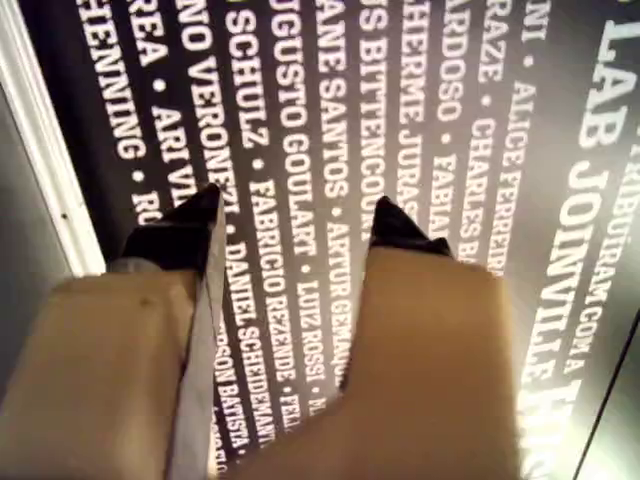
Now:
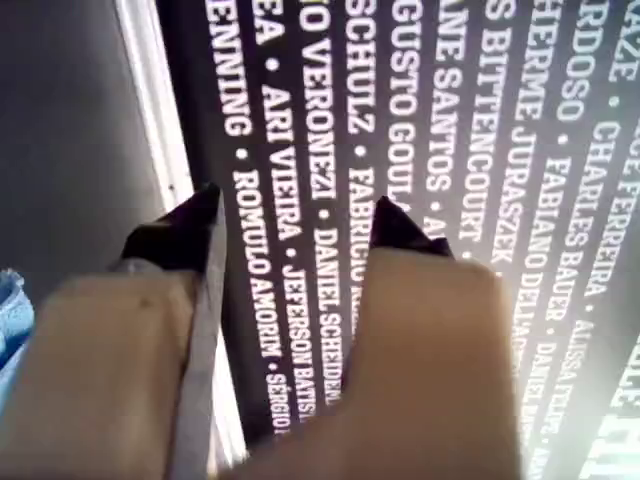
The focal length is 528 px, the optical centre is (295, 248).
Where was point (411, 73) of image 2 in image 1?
[297, 85]
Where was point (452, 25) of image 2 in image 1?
[330, 38]
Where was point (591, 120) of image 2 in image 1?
[468, 118]
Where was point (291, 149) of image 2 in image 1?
[188, 167]
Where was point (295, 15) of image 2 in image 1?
[177, 36]
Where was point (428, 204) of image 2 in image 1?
[329, 210]
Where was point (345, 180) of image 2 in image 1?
[247, 194]
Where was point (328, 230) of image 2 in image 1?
[237, 244]
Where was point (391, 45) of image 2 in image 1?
[275, 60]
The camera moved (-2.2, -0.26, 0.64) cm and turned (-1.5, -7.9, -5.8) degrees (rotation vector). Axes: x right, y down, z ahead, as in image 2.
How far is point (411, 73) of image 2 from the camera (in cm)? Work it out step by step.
Match in image 1: (297, 85)
Lens distortion: small
Corrected for the turn = (297, 85) rotated by (1.5, 7.9, 5.8) degrees = (388, 72)
Parallax in x = 388 - 411 = -23 px
Pixels from centre = 388 - 295 = 93 px
Depth = (focal length · move right - pixels from centre · move ahead) / parallax = (528 · (-2.2) - 93 · 0.64) / (-23) = (-1161.6 - 59.52) / (-23) = -1221.12 / (-23) = 53.1 cm
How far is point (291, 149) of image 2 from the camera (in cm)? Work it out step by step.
Match in image 1: (188, 167)
Lens distortion: small
Corrected for the turn = (188, 167) rotated by (1.5, 7.9, 5.8) degrees = (271, 148)
Parallax in x = 271 - 291 = -20 px
Pixels from centre = 271 - 295 = -24 px
Depth = (focal length · move right - pixels from centre · move ahead) / parallax = (528 · (-2.2) - (-24) · 0.64) / (-20) = (-1161.6 - (-15.36)) / (-20) = -1146.24 / (-20) = 57.3 cm
